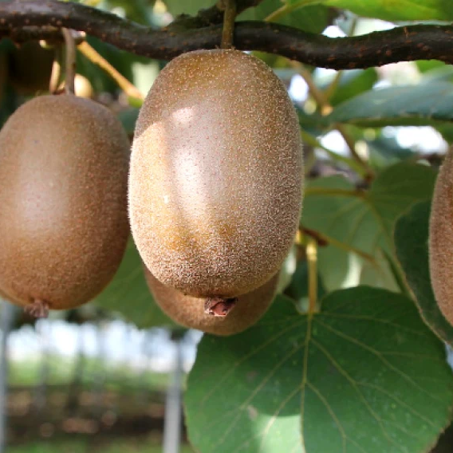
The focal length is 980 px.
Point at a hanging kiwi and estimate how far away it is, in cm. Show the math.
Pixel: (216, 175)
Edges: (210, 310), (221, 49)
Size in the image = sqrt((221 - 210)^2 + (310 - 49)^2) = 261 px
Physical size ≈ 6.8 cm
Distance from the camera = focal length * physical size / size in the image = 980 * 6.8 / 261 = 25.5 cm
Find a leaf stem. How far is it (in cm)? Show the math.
Pixel: (109, 70)
Edges: (79, 43), (141, 99)
Size in the image = sqrt((141 - 79)^2 + (99 - 43)^2) = 84 px
Physical size ≈ 3.1 cm
Distance from the camera = focal length * physical size / size in the image = 980 * 3.1 / 84 = 36.2 cm
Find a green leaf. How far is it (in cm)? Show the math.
Pixel: (321, 393)
Edges: (187, 419), (451, 369)
Size in the image = sqrt((451 - 187)^2 + (419 - 369)^2) = 269 px
Physical size ≈ 9.1 cm
Distance from the camera = focal length * physical size / size in the image = 980 * 9.1 / 269 = 33.2 cm
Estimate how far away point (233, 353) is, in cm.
33.9
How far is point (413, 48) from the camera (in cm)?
27.4
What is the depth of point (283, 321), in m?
0.35
